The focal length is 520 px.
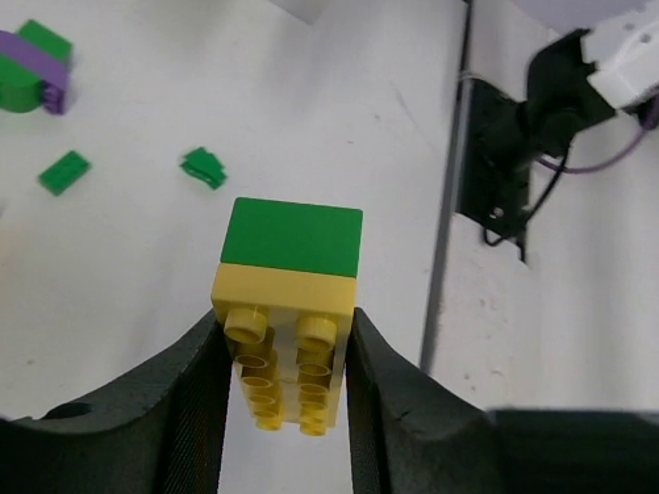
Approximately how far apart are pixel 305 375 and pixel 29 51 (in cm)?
32.5

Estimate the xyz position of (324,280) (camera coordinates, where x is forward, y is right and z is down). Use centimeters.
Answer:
(11.4, -0.1, 0.7)

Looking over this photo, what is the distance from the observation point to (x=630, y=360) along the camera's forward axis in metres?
0.599

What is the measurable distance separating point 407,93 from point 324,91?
0.109m

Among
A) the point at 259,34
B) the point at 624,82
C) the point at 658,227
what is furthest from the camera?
the point at 658,227

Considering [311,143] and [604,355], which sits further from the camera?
[604,355]

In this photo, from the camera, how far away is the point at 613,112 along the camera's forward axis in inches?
18.41

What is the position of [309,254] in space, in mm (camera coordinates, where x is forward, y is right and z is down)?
(118, -5, 2)

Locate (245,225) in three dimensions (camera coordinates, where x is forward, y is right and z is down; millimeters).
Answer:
(122, -20, -5)

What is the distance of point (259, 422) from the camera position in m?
0.178

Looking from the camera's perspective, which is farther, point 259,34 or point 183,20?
point 259,34

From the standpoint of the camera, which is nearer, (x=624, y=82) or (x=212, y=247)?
(x=212, y=247)

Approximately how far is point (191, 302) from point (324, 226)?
0.266 metres

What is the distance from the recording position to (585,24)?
29.11 inches

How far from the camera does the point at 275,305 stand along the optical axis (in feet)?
0.363

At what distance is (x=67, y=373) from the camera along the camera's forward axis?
0.311 meters

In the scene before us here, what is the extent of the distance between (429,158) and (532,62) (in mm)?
133

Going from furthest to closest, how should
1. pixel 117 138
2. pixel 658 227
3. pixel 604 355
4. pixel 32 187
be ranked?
pixel 658 227
pixel 604 355
pixel 117 138
pixel 32 187

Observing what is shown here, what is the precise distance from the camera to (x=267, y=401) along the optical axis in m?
0.157

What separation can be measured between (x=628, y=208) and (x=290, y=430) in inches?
23.14

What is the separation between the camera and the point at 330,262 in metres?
0.117

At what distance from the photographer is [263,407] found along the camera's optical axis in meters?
0.164

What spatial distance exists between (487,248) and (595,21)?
431mm
